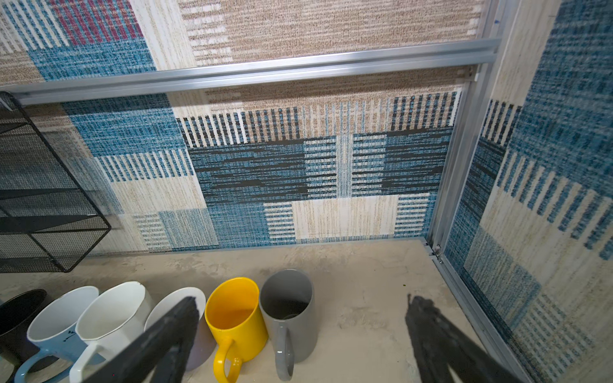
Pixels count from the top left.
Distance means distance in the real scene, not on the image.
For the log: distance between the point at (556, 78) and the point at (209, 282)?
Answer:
645 mm
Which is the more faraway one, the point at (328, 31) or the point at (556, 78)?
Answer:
the point at (328, 31)
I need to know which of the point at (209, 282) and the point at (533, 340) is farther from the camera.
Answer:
the point at (209, 282)
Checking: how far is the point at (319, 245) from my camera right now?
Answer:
539 mm
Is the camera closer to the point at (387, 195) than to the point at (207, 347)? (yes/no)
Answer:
no
